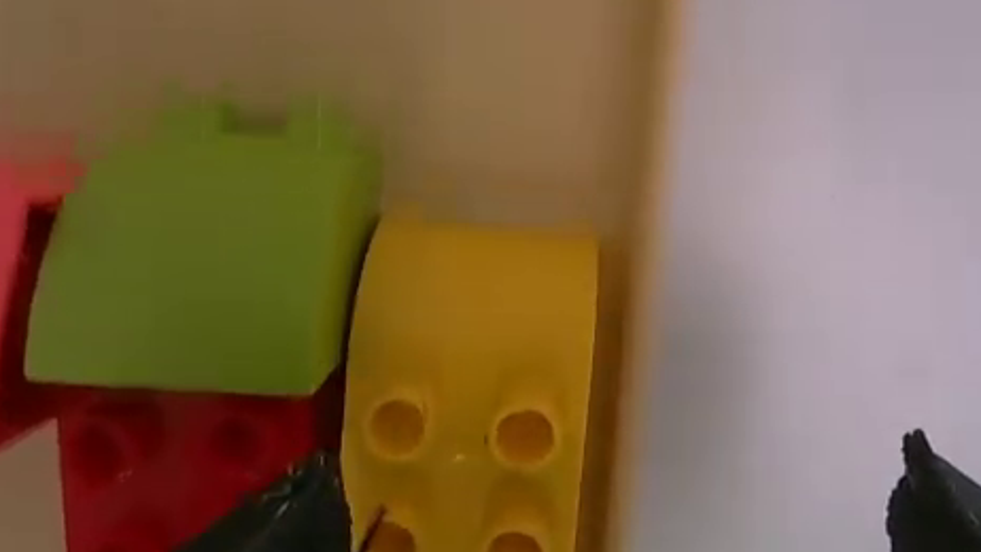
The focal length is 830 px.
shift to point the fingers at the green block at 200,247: 4.9cm left and 2.5cm up
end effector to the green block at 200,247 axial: 1.5cm
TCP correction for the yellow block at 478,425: 1.7cm left and 0.1cm up
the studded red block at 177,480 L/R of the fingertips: Left
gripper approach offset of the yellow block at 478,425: 1.2cm
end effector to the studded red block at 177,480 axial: 0.9cm
